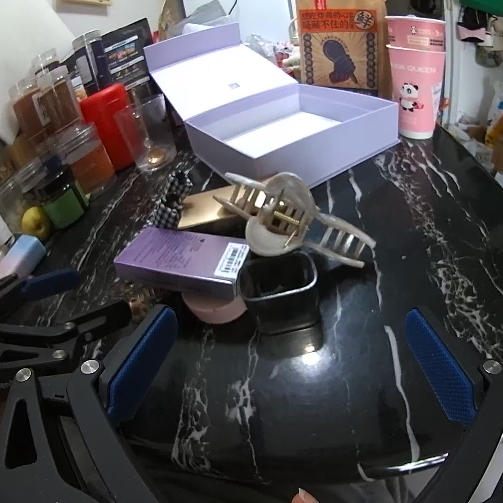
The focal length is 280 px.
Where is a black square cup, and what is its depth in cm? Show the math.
Position in the image: (283, 304)
Edge pixels: (243, 300), (316, 287)
Span in pixels = √((316 - 243)² + (300 - 287)²) = 74 px
True span ≈ 4.0 cm
Distance from the camera = focal length × true span / span in pixels = 280 × 4.0 / 74 = 15.1 cm
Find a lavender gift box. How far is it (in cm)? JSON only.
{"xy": [255, 123], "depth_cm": 45.5}
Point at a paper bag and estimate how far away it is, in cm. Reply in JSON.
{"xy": [343, 25], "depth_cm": 36.3}
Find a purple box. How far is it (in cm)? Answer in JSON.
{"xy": [170, 259], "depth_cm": 16.9}
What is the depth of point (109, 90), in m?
0.357
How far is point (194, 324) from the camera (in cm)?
18.4
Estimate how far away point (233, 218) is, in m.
0.218
